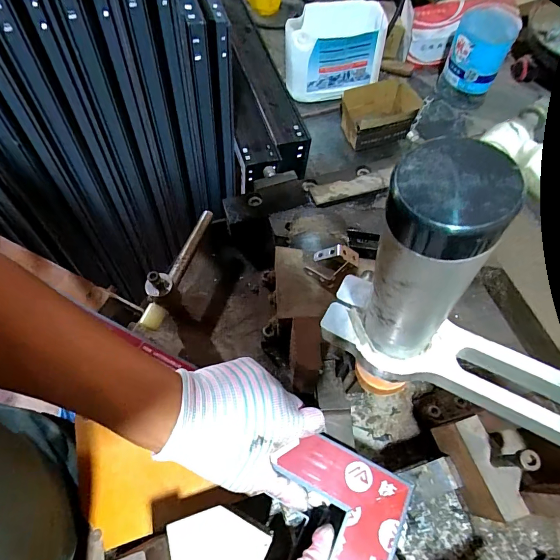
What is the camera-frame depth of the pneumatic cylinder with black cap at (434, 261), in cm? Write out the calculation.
Edges: (499, 149), (369, 340)
True size across the view ≈ 9.5 cm
Size in the image = √((499 − 369)² + (340 − 149)²) = 231 px
Focal length ≈ 370 px
Distance from the camera = focal length × true size / size in the image = 370 × 9.5 / 231 = 15.2 cm
